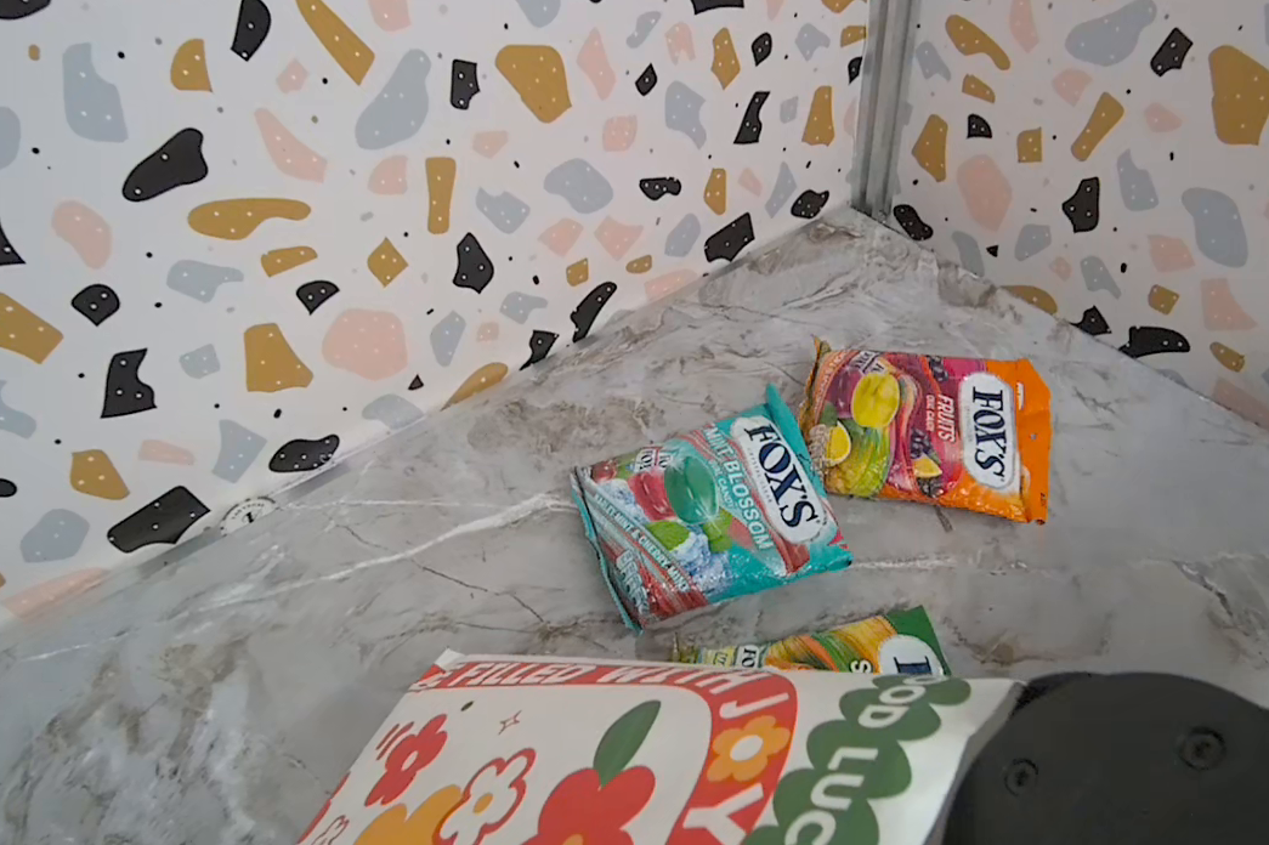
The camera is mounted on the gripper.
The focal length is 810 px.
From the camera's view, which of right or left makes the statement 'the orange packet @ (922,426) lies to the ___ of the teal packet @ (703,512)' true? right
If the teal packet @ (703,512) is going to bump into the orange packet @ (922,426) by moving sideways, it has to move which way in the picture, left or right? right
